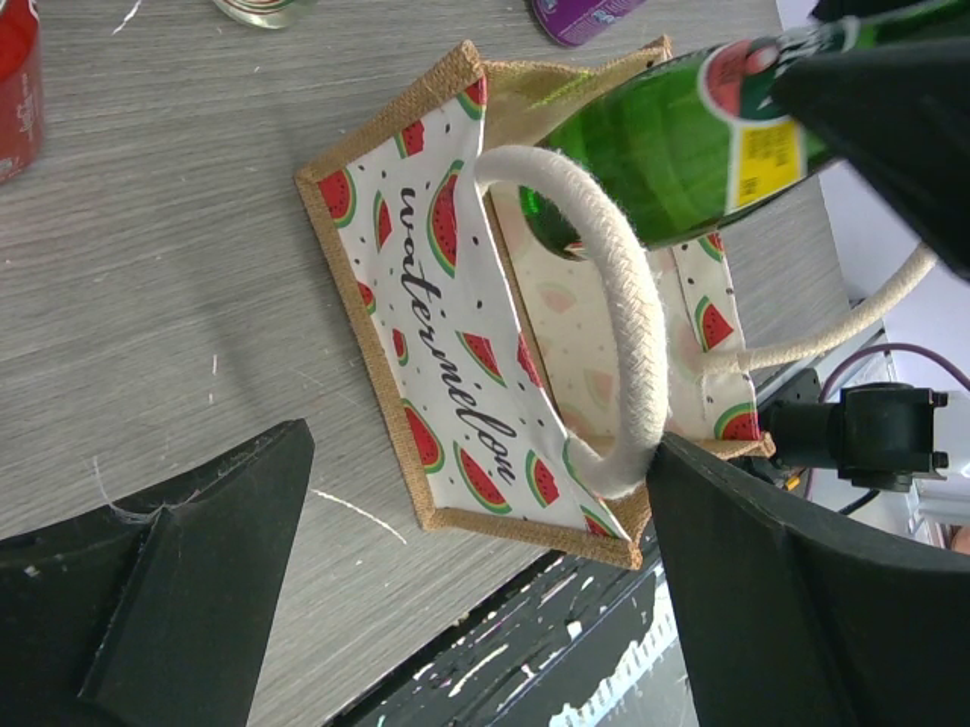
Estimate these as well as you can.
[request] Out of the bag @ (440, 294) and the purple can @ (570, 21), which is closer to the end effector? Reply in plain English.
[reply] Comparing distances from the fingertips to the bag and to the purple can @ (570, 21), the shorter one belongs to the bag.
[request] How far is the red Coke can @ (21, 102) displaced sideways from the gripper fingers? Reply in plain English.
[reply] The lateral move that lines the hand up with the red Coke can @ (21, 102) is 15.6 cm to the left.
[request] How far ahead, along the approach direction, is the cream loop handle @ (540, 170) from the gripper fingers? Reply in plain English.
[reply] Counting only the direction the gripper points, the cream loop handle @ (540, 170) is ahead of the jaw tips by 5.5 cm.
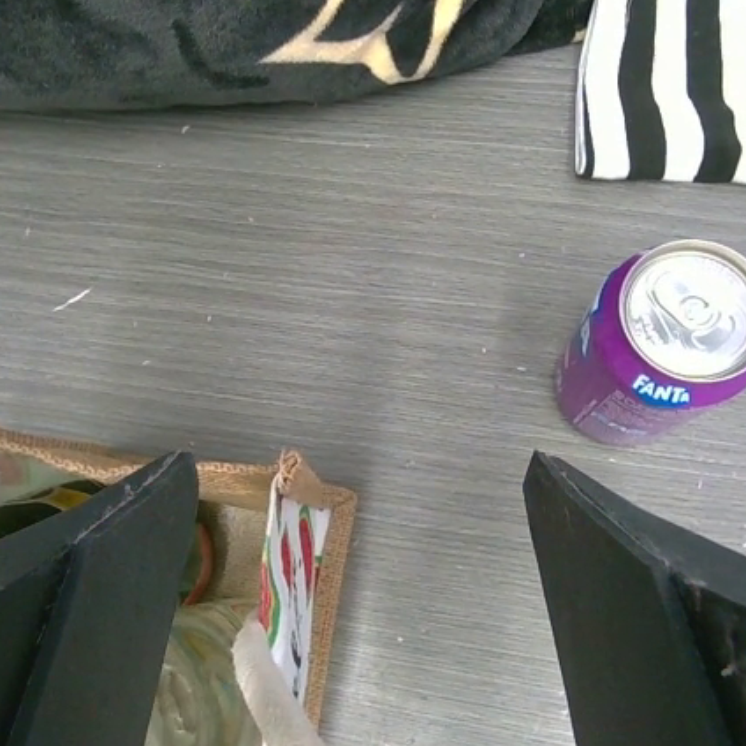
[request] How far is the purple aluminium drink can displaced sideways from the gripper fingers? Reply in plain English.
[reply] The lateral move that lines the hand up with the purple aluminium drink can is 11.0 cm to the right.
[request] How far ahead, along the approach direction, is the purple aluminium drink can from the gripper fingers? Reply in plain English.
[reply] Counting only the direction the gripper points, the purple aluminium drink can is ahead of the jaw tips by 8.8 cm.
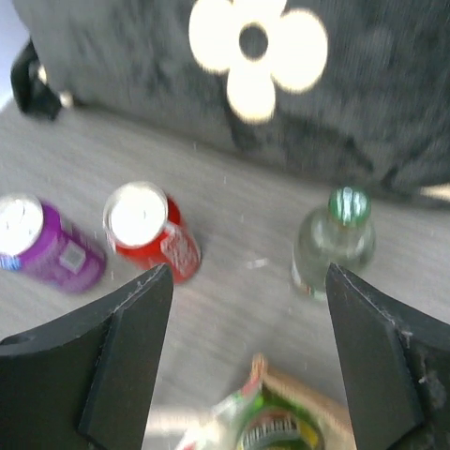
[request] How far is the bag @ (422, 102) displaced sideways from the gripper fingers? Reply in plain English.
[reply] The lateral move that lines the hand up with the bag @ (422, 102) is 11.8 cm to the right.
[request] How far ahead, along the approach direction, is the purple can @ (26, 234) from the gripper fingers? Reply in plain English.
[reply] Counting only the direction the gripper points, the purple can @ (26, 234) is ahead of the jaw tips by 10.6 cm.
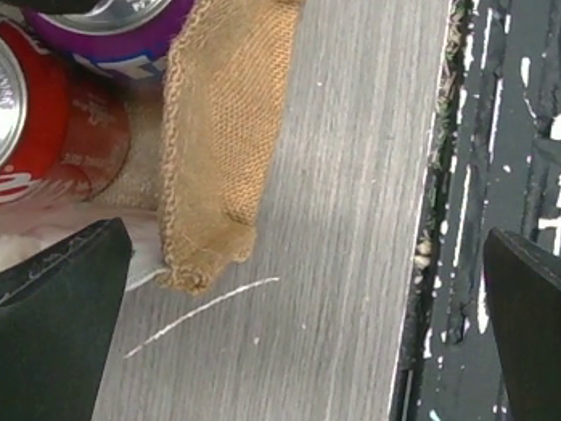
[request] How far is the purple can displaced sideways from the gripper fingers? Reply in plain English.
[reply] The lateral move that lines the hand up with the purple can is 5.6 cm to the left.
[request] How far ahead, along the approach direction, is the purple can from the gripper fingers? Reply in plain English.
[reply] Counting only the direction the gripper points, the purple can is ahead of the jaw tips by 6.8 cm.
